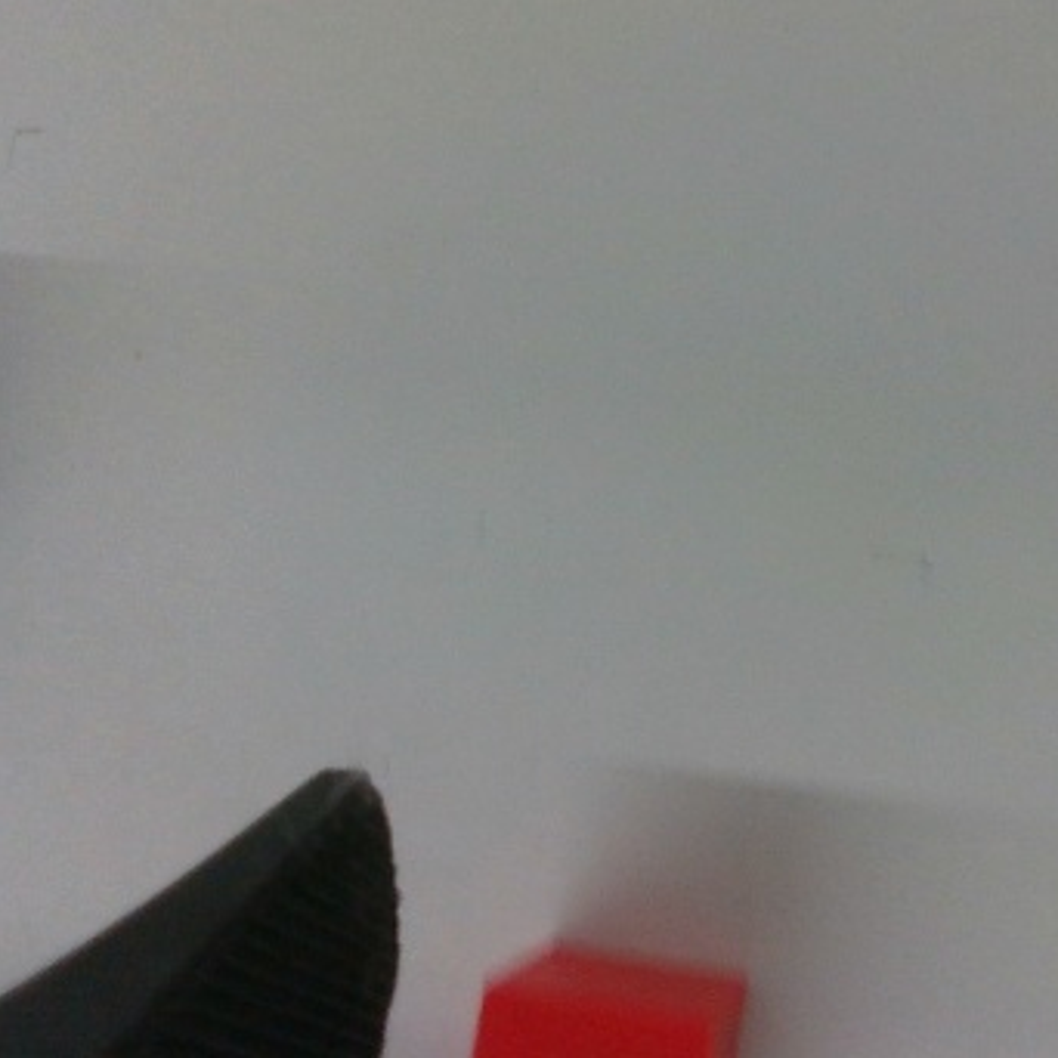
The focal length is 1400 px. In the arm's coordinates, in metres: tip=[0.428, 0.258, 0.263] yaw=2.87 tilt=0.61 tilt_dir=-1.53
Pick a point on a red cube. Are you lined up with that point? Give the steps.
Red cube: at (586, 1006)
Where the gripper would land if lowered straight down: (967, 837)
Offset right in the picture ~ -0.079 m
Offset up in the picture ~ -0.036 m
Picture right, in the arm's axes = (cos(yaw), sin(yaw)) = (cos(2.87), sin(2.87)) = (-0.963, 0.268)
Picture up, in the arm's axes = (-sin(yaw), cos(yaw)) = (-0.268, -0.963)
Move = offset right * picture right + offset up * picture up = -0.079 * (-0.963, 0.268) + (-0.036) * (-0.268, -0.963) = (0.086, 0.013) m
New position = tip + move = (0.428, 0.258) + (0.086, 0.013) = (0.514, 0.271) m
Distance to move = sqrt(0.086**2 + 0.013**2) = 0.087 m
Lined up (within 0.02 m)? 0.087 >= 0.02, so no
